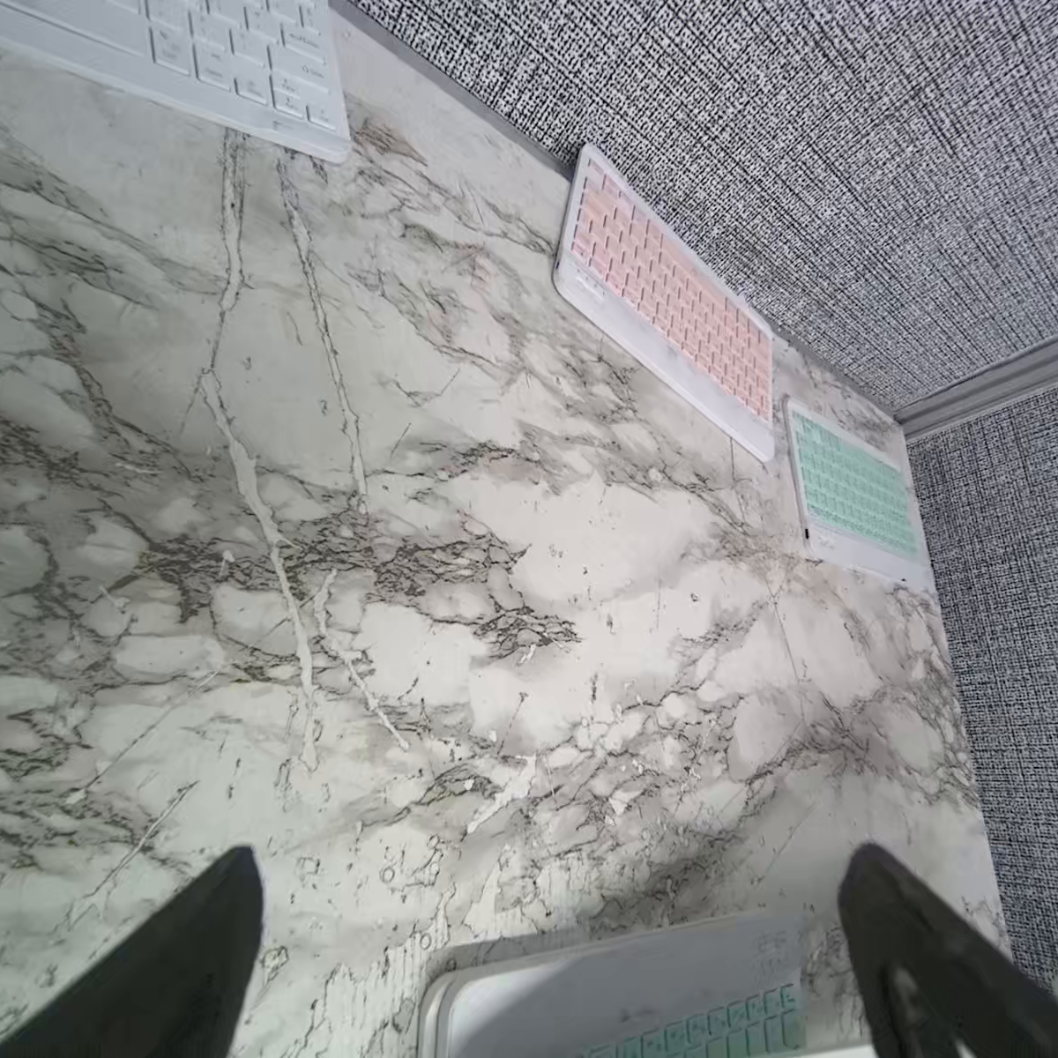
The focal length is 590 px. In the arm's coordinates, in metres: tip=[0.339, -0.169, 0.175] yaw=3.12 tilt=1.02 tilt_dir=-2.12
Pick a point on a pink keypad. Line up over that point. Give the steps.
Pink keypad: at (622, 244)
Spot straight below the gripper: (259, 823)
Gap right in the picture ≈ 0.201 m
Gap up in the picture ≈ 0.372 m
Picture right, in the arm's axes = (cos(yaw), sin(yaw)) = (cos(3.12), sin(3.12)) = (-1.000, 0.022)
Picture up, in the arm's axes = (-sin(yaw), cos(yaw)) = (-0.022, -1.000)
Move = gap right · picture right + gap up · picture up = 0.201 · (-1.000, 0.022) + 0.372 · (-0.022, -1.000) = (-0.209, -0.368) m
Goal = tip + move = (0.339, -0.169) + (-0.209, -0.368) = (0.130, -0.537) m
Length of the move = √((-0.209)² + (-0.368)²) = 0.423 m
Already lined up (within 0.02 m)? 0.423 ≥ 0.02, so no
